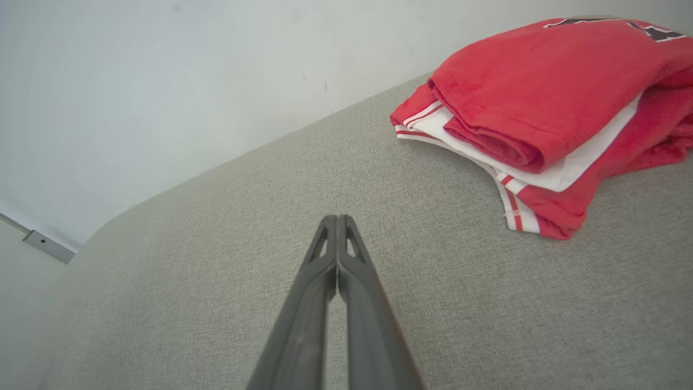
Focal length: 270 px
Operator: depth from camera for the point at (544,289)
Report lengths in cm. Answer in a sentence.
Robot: The estimated depth of the point at (544,289) from the camera is 14.8 cm.
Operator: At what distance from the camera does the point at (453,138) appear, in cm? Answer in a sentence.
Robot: Seen from the camera, the point at (453,138) lies at a depth of 19.6 cm.
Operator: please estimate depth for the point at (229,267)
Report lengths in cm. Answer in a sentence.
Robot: As far as I can tell, the point at (229,267) is 26.1 cm from the camera.
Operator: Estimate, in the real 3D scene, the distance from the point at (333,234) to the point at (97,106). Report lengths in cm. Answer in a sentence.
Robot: The Euclidean distance from the point at (333,234) to the point at (97,106) measures 77.5 cm.
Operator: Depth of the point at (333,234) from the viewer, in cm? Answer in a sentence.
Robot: The range from the camera to the point at (333,234) is 9.1 cm.
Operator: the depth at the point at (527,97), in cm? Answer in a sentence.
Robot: Seen from the camera, the point at (527,97) lies at a depth of 16.1 cm.
